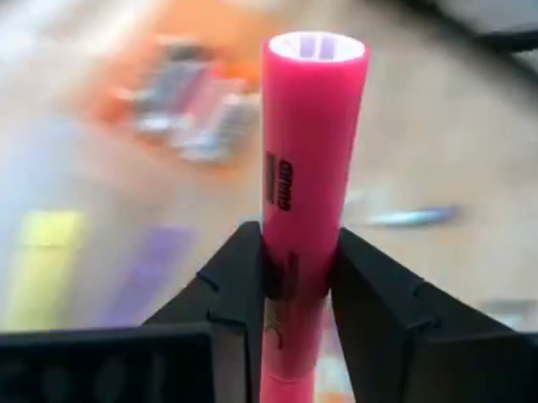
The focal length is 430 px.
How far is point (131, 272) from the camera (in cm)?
32.1
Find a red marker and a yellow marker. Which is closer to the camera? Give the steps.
Red marker: pixel (314, 61), depth ≈ 7.0 cm
Yellow marker: pixel (54, 227), depth ≈ 31.6 cm
Compare the depths: 7.0 < 31.6
Closer: red marker
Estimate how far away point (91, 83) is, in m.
0.386
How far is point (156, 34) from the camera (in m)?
0.423
